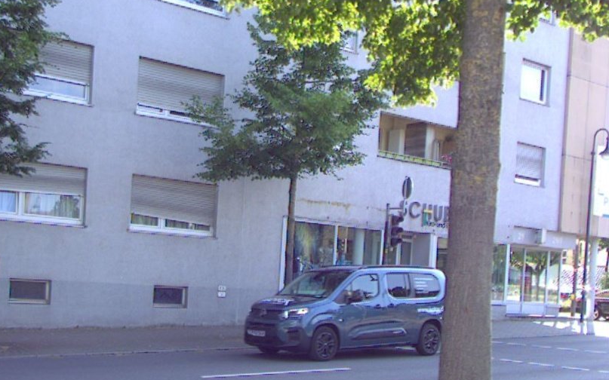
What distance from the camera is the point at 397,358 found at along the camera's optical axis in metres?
13.7

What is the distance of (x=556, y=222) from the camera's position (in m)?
28.2

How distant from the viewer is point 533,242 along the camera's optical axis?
2876 centimetres

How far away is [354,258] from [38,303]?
32.7ft

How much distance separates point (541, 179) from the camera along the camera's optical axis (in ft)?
91.7

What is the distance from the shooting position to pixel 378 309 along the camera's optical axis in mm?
14963

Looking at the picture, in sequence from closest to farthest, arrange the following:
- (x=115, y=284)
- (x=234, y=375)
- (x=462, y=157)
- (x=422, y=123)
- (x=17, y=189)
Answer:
(x=462, y=157), (x=234, y=375), (x=17, y=189), (x=115, y=284), (x=422, y=123)

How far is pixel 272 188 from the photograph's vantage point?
20407mm

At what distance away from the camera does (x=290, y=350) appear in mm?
14408

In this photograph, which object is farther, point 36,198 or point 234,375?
point 36,198

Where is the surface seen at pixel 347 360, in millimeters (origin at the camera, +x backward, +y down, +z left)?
(-13279, 2920, -760)

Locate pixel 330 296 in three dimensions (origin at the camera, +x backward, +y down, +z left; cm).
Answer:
(-1427, 197, -48)

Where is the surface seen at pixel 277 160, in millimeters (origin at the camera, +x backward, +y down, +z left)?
(-20505, -768, 792)

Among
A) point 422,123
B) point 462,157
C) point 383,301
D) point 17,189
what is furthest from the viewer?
point 422,123

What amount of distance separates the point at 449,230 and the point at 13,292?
13.0 metres

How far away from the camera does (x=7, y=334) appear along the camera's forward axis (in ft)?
47.6

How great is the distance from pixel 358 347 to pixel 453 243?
9.52m

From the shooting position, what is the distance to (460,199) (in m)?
5.35

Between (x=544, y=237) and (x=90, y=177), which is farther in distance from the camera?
(x=544, y=237)

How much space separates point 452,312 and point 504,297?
23212mm

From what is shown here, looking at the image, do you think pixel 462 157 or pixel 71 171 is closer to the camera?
pixel 462 157

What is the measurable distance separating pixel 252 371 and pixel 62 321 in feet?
24.2

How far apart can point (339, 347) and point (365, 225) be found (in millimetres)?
9744
